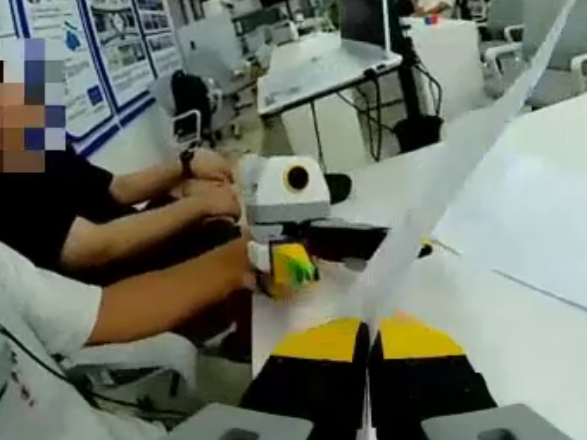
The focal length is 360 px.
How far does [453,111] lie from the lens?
1.90 meters

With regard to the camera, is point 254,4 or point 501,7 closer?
point 501,7

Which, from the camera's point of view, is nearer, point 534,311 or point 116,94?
point 534,311

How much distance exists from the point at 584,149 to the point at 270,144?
2900 millimetres

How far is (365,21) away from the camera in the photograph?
607mm

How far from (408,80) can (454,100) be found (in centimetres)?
136.8

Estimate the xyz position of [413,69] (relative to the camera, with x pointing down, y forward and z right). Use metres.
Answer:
(-0.330, 0.718, 0.259)

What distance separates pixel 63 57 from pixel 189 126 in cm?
121.1

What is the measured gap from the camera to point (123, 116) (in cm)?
240.7

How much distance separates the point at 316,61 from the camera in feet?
2.53

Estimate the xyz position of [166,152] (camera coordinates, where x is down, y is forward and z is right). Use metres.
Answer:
(-0.563, 3.131, -1.170)

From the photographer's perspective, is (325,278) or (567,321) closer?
(567,321)

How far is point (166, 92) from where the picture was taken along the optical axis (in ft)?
8.83

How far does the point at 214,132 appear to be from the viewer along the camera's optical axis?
297.0 centimetres

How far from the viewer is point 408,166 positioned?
0.53m

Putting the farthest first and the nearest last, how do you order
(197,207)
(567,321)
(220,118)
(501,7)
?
(220,118)
(501,7)
(197,207)
(567,321)

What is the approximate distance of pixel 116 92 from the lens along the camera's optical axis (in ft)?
7.69

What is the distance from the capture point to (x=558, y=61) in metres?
1.42

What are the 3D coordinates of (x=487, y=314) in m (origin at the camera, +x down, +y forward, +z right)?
(0.088, 0.273, 0.161)

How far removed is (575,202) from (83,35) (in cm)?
264.7

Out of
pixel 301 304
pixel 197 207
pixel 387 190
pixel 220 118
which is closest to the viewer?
pixel 301 304

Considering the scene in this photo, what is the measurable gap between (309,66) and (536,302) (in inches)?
26.51

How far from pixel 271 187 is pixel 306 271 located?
81 millimetres
